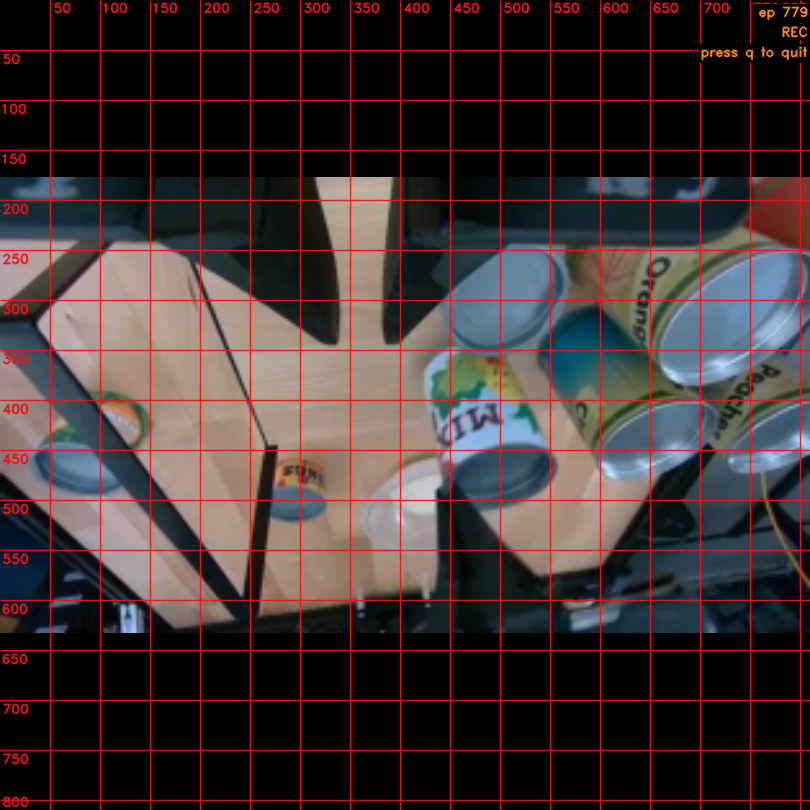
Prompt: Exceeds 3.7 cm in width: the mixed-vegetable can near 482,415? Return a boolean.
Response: true

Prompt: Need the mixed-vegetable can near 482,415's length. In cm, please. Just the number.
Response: 10.5

